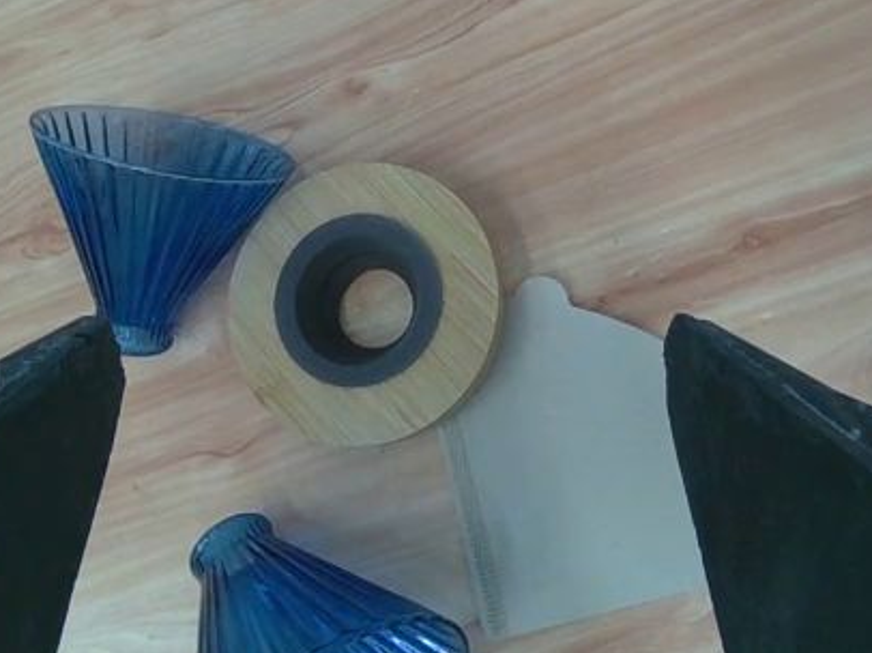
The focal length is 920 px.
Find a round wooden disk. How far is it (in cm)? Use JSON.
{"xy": [353, 415], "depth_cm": 31.2}
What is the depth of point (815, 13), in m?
0.32
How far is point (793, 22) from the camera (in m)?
0.33
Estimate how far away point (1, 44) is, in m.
0.42
